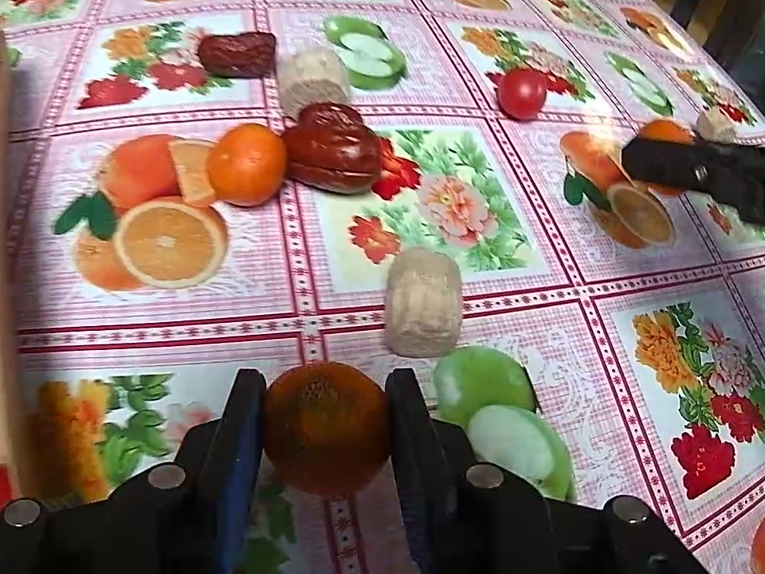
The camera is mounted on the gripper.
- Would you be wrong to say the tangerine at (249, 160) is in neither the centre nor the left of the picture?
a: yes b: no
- a
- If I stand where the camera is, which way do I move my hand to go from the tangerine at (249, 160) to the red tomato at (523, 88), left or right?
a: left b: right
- b
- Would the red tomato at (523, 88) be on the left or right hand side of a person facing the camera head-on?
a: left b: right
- a
